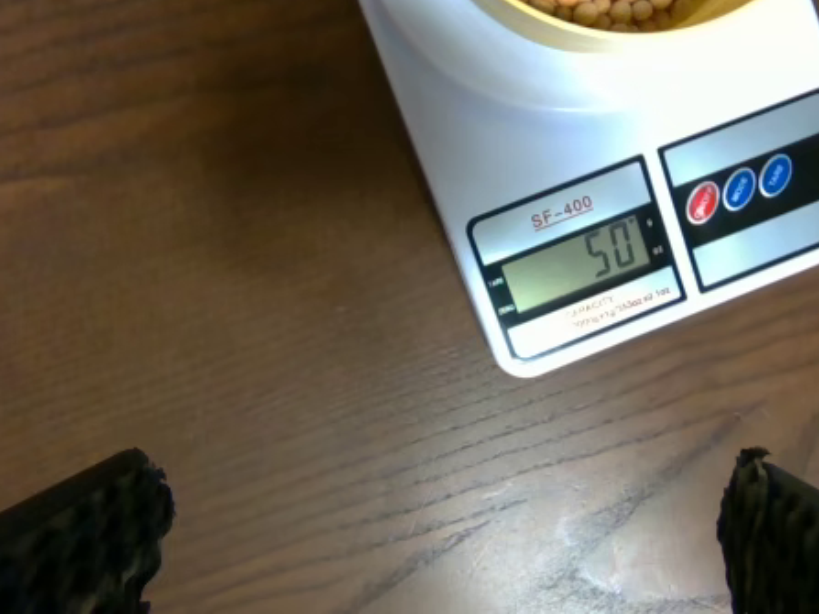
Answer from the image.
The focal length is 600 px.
<question>What two moves in the plane perpendicular to the gripper's axis would put the TCP in line with the scale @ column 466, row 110? Report lengths in centimeters. Use a full sentence.</question>
<answer>Depth aside, aligning with the scale needs a move of 0.5 centimeters right and 3.6 centimeters up.</answer>
<question>Give me the range from the camera to the scale. Report lengths in centimeters. Use a full sentence.</question>
<answer>As far as I can tell, the scale is 20.4 centimeters from the camera.</answer>
